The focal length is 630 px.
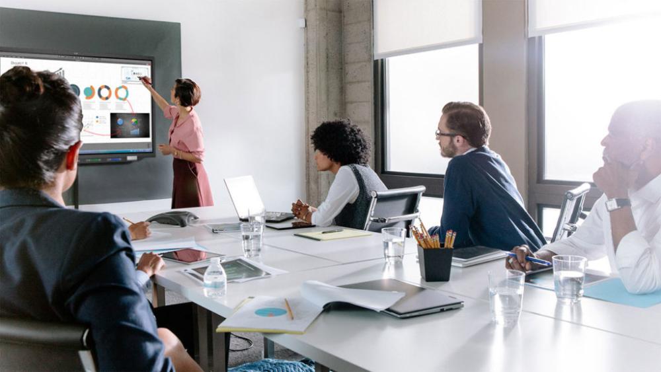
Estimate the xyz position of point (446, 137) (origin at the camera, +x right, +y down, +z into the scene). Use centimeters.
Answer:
(54, -22, 292)

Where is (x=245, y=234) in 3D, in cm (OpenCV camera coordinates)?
(-33, 19, 241)

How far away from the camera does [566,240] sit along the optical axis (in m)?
2.20

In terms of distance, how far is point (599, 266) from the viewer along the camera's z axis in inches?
163

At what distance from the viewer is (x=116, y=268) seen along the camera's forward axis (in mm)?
1156

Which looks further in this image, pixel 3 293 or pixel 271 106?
pixel 271 106

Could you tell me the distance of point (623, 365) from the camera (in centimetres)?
120

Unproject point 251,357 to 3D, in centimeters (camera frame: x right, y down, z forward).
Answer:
(-43, 94, 343)

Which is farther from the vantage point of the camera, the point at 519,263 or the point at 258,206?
the point at 258,206

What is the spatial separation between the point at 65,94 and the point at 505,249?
188 centimetres

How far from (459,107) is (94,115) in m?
3.13

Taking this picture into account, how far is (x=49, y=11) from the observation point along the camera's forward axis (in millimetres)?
4727

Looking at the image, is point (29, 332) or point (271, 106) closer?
point (29, 332)

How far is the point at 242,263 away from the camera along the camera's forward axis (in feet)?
7.20

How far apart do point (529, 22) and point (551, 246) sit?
279cm

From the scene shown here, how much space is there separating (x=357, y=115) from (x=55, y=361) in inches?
204

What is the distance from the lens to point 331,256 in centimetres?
238

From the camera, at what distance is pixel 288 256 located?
7.89 feet

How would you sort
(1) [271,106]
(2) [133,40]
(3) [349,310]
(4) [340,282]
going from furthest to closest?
(1) [271,106] > (2) [133,40] > (4) [340,282] > (3) [349,310]

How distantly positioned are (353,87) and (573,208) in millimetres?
3785

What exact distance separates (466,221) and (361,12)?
152 inches

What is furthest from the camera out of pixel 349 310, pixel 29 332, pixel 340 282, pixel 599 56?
pixel 599 56

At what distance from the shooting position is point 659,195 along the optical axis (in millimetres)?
1903
